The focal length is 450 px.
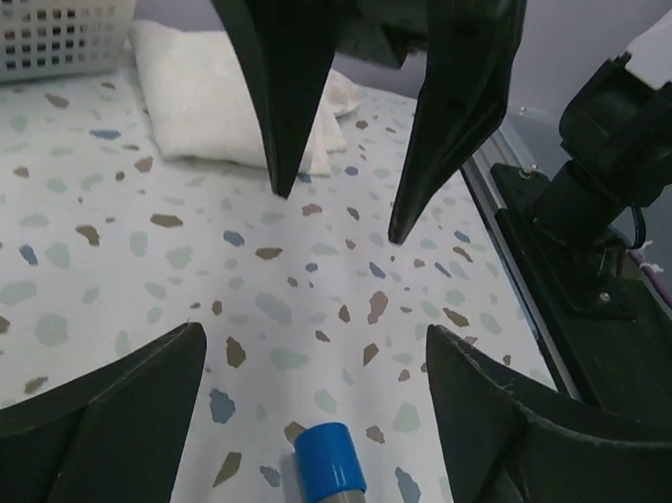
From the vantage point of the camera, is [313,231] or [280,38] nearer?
[280,38]

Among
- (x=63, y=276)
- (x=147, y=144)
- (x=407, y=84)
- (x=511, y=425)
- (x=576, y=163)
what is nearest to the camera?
(x=511, y=425)

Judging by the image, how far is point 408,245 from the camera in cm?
35.9

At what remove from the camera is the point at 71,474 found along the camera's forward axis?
73mm

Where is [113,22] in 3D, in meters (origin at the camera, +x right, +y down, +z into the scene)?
(-0.182, -0.187, 0.366)

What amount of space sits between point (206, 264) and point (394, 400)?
5.61 inches

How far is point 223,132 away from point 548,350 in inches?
11.58

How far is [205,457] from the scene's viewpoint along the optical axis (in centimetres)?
20.5

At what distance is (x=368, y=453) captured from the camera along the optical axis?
22.9 cm

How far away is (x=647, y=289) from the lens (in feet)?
1.321

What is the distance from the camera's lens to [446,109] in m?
0.160

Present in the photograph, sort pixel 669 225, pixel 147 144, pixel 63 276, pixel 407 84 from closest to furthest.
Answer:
1. pixel 63 276
2. pixel 147 144
3. pixel 669 225
4. pixel 407 84

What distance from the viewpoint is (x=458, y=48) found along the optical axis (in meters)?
0.137

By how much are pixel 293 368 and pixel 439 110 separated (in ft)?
0.522

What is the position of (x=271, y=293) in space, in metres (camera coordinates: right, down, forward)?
(-0.041, 0.027, 0.284)

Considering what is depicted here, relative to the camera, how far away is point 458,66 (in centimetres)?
14.3

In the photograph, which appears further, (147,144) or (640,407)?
(147,144)

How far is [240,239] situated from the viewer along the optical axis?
309 mm

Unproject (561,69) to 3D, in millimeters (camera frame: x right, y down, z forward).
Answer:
(315, -255, 624)

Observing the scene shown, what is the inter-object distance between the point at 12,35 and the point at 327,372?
1.052ft

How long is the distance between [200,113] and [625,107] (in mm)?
318

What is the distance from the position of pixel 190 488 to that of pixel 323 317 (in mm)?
123

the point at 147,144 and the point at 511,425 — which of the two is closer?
the point at 511,425
